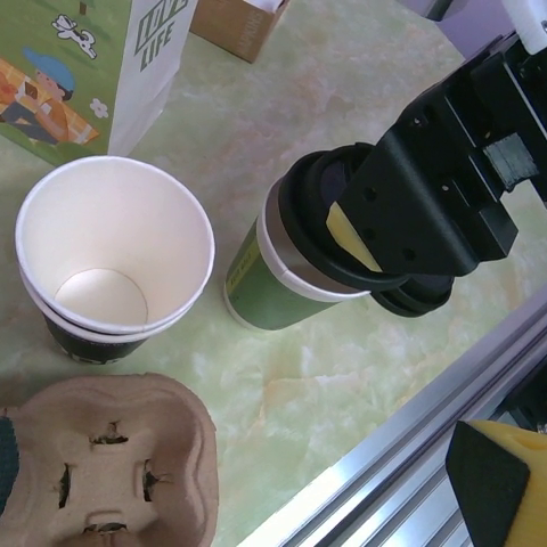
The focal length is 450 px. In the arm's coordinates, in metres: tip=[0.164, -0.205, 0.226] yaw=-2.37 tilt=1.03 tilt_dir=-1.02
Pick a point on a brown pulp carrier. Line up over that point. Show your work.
Brown pulp carrier: pixel (112, 456)
Going straight down, the gripper lands at: (120, 470)
Offset right in the picture: about -0.006 m
Offset up in the picture: about 0.007 m
Picture right, in the arm's axes = (cos(yaw), sin(yaw)) = (cos(-2.37), sin(-2.37)) = (-0.717, -0.697)
Picture up, in the arm's axes = (-sin(yaw), cos(yaw)) = (0.697, -0.717)
Move = offset right * picture right + offset up * picture up = -0.006 * (-0.717, -0.697) + 0.007 * (0.697, -0.717) = (0.009, -0.001) m
New position = tip + move = (0.164, -0.205) + (0.009, -0.001) = (0.173, -0.206) m
Length of the move = sqrt(0.009^2 + (-0.001)^2) = 0.009 m
Lined up already (within 0.02 m)? 0.009 < 0.02, so yes
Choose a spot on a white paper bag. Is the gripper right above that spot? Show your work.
White paper bag: pixel (32, 57)
Going straight down, the gripper lands at: (120, 470)
Offset right in the picture: about -0.089 m
Offset up in the picture: about 0.224 m
Picture right, in the arm's axes = (cos(yaw), sin(yaw)) = (cos(-2.37), sin(-2.37)) = (-0.717, -0.697)
Picture up, in the arm's axes = (-sin(yaw), cos(yaw)) = (0.697, -0.717)
Move = offset right * picture right + offset up * picture up = -0.089 * (-0.717, -0.697) + 0.224 * (0.697, -0.717) = (0.220, -0.099) m
New position = tip + move = (0.164, -0.205) + (0.220, -0.099) = (0.384, -0.304) m
Length of the move = sqrt(0.220^2 + (-0.099)^2) = 0.241 m
Lined up (within 0.02 m)? 0.241 >= 0.02, so no
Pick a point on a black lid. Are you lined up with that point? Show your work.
Black lid: pixel (317, 217)
Going straight down, the gripper lands at: (120, 470)
Offset right in the picture: about 0.070 m
Offset up in the picture: about 0.112 m
Picture right, in the arm's axes = (cos(yaw), sin(yaw)) = (cos(-2.37), sin(-2.37)) = (-0.717, -0.697)
Picture up, in the arm's axes = (-sin(yaw), cos(yaw)) = (0.697, -0.717)
Move = offset right * picture right + offset up * picture up = 0.070 * (-0.717, -0.697) + 0.112 * (0.697, -0.717) = (0.028, -0.129) m
New position = tip + move = (0.164, -0.205) + (0.028, -0.129) = (0.192, -0.334) m
Length of the move = sqrt(0.028^2 + (-0.129)^2) = 0.132 m
Lined up (within 0.02 m)? 0.132 >= 0.02, so no
